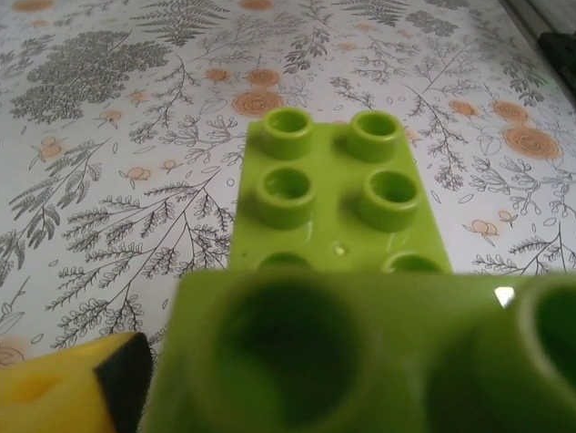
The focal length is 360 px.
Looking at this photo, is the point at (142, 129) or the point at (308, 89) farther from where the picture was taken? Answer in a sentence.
My answer is the point at (308, 89).

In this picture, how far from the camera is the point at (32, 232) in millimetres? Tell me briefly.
180 millimeters or so.

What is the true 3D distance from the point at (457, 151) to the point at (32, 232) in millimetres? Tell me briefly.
~260 millimeters

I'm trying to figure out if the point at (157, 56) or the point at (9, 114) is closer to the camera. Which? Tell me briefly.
Closer: the point at (9, 114)

